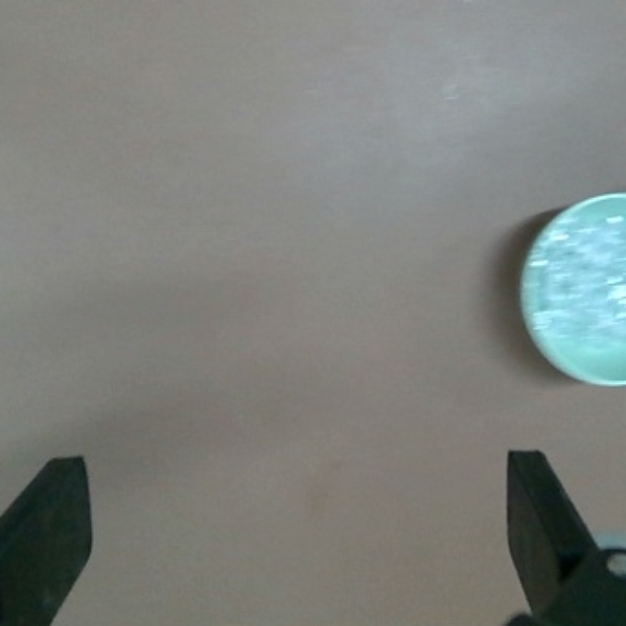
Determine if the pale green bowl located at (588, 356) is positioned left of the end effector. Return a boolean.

false

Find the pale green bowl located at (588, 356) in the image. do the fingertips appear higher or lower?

lower

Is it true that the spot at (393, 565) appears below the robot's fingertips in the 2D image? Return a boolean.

true

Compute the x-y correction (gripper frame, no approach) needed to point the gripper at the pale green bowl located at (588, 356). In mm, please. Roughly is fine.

193 to the right and 91 down

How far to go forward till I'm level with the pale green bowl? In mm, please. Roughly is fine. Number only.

348

